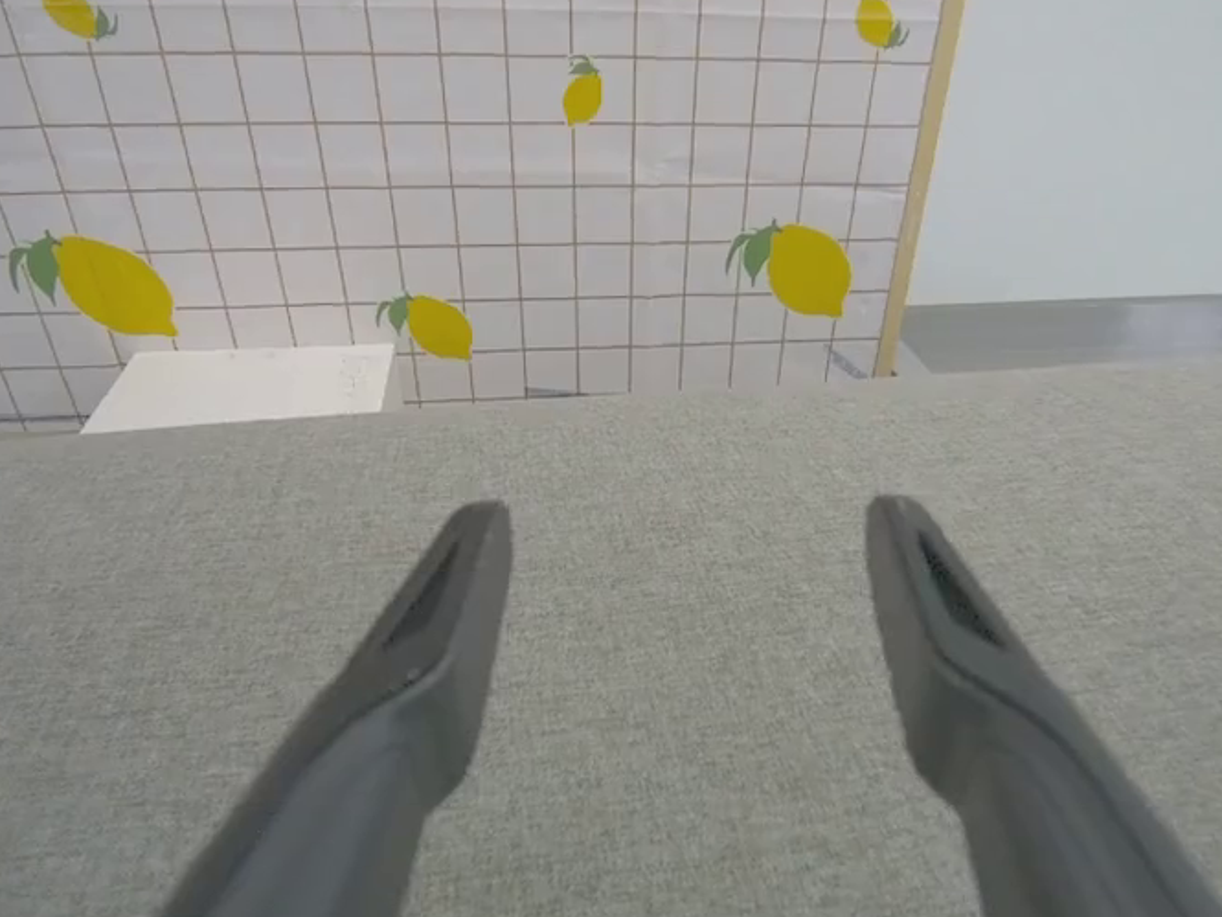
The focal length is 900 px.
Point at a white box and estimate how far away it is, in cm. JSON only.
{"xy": [245, 384], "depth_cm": 74.8}
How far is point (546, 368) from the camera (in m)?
0.840
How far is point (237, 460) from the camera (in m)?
0.281
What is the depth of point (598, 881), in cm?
16.1
